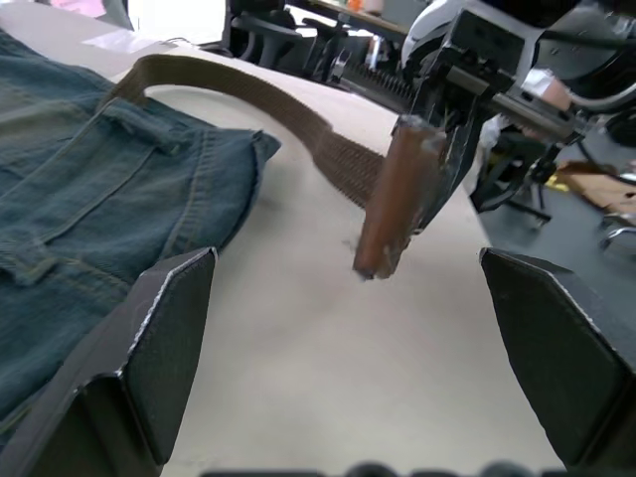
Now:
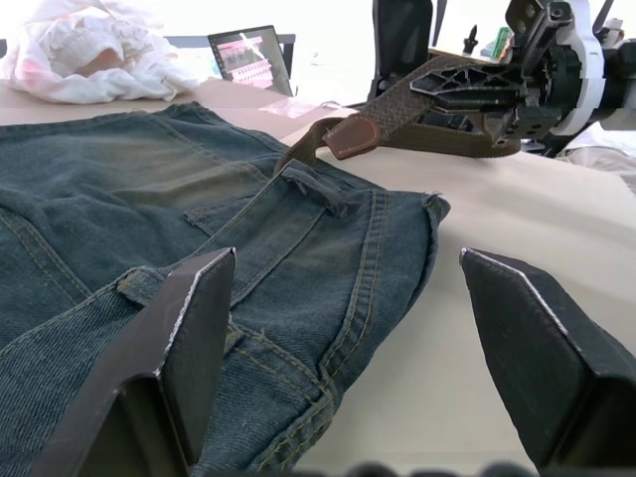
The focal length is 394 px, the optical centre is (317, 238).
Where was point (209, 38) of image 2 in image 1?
out of view
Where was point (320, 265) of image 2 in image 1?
[145, 199]
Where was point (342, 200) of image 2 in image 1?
[172, 138]
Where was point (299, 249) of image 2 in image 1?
[124, 186]
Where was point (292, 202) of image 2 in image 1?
[118, 141]
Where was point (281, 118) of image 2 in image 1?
[111, 54]
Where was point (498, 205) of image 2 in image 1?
hidden
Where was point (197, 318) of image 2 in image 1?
on the gripper
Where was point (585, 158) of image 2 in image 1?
hidden
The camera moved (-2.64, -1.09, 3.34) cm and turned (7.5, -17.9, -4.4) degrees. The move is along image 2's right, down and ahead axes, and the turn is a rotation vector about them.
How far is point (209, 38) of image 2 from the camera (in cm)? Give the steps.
Match in image 1: out of view, so can't triangulate
Depth: about 79.5 cm
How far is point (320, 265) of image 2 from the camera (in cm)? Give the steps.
Match in image 1: (145, 199)
Lens distortion: small
Without the rotation = (145, 199) rotated by (-7.5, 17.9, 4.4) degrees = (280, 245)
Disparity in x = 280 - 320 = -40 px
Pixels from centre = 280 - 317 = -37 px
Depth = (focal length * move right - pixels from centre * move ahead) / disparity = (394 * (-2.64) - (-37) * 3.34) / (-40) = (-1040.16 - (-123.58)) / (-40) = -916.58 / (-40) = 22.9 cm
